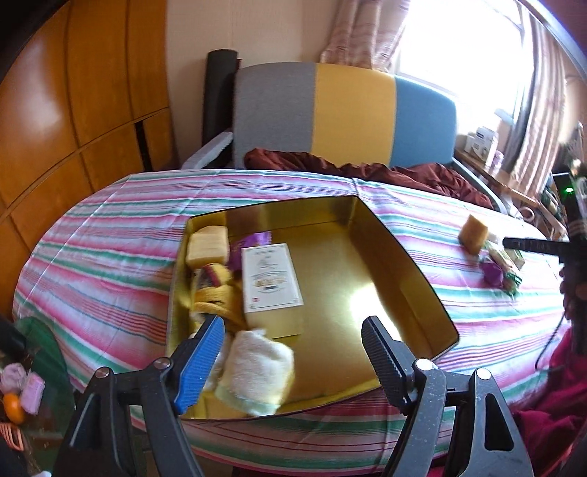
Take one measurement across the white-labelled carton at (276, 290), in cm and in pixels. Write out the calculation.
Real span ≈ 5.4 cm
Opposite edges: (243, 295), (299, 287)
Apparent span = √((299 - 243)² + (295 - 287)²) = 57 px
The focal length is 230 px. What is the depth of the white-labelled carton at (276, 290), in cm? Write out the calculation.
Depth = focal length · real span / apparent span = 230 · 5.4 / 57 = 21.8 cm
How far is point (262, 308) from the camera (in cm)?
19.8
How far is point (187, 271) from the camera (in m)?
0.271
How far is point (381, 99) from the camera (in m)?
0.791
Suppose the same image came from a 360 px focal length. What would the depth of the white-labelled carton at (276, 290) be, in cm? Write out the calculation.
Depth = focal length · real span / apparent span = 360 · 5.4 / 57 = 34.1 cm
